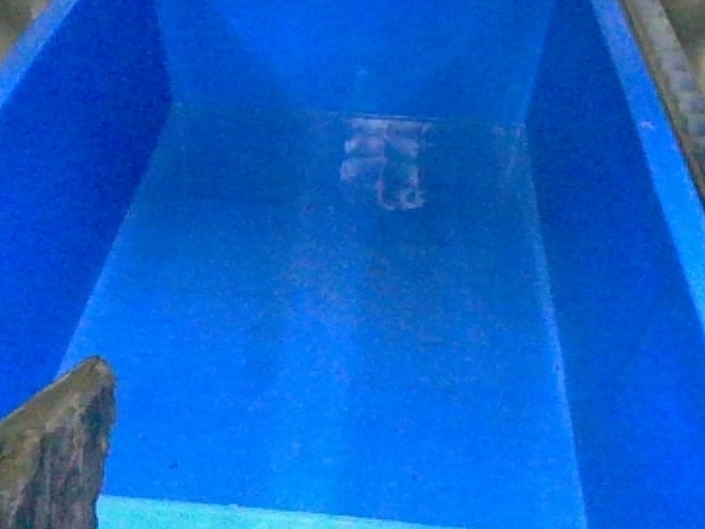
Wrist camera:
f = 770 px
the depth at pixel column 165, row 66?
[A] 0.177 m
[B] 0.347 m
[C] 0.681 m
C
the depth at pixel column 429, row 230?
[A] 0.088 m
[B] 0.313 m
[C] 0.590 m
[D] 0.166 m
C
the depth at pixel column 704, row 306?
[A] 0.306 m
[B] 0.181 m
A
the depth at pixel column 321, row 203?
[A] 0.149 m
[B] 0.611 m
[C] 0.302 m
B
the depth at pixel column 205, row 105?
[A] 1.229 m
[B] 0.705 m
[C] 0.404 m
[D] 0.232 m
B
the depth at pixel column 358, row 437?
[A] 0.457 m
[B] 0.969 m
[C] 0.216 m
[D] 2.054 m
A
